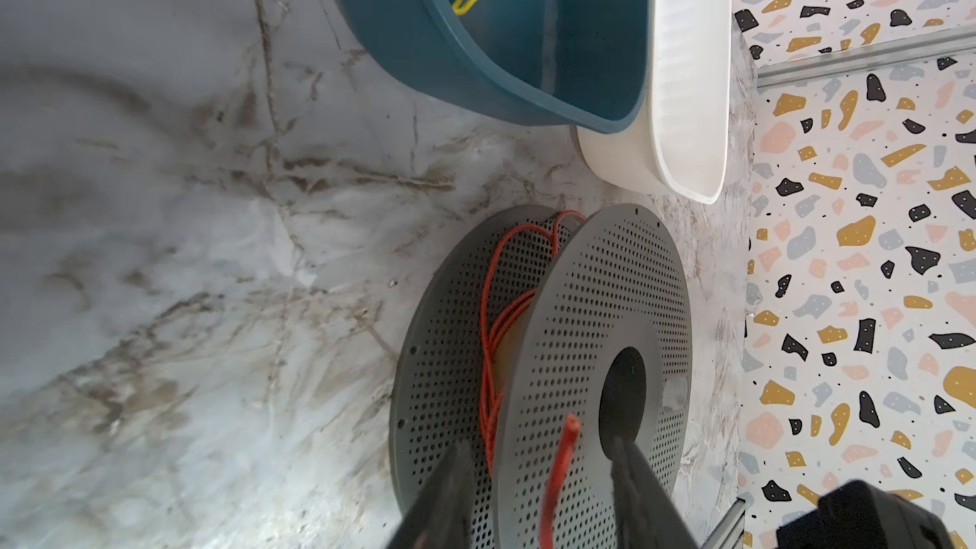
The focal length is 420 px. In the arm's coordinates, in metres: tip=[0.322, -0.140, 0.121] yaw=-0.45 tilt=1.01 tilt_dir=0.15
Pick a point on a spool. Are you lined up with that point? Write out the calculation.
Spool: at (603, 289)
Where the gripper would land if lowered vertically: (307, 382)
Offset right in the picture ≈ 0.103 m
Offset up in the picture ≈ 0.028 m
Picture right, in the arm's axes = (cos(yaw), sin(yaw)) = (cos(-0.45), sin(-0.45)) = (0.900, -0.435)
Picture up, in the arm's axes = (-sin(yaw), cos(yaw)) = (0.435, 0.900)
Move = offset right × picture right + offset up × picture up = 0.103 × (0.900, -0.435) + 0.028 × (0.435, 0.900) = (0.105, -0.020) m
New position = tip + move = (0.322, -0.140) + (0.105, -0.020) = (0.427, -0.160) m
Length of the move = √(0.105² + (-0.020)²) = 0.107 m
Lined up (within 0.02 m)? 0.107 ≥ 0.02, so no
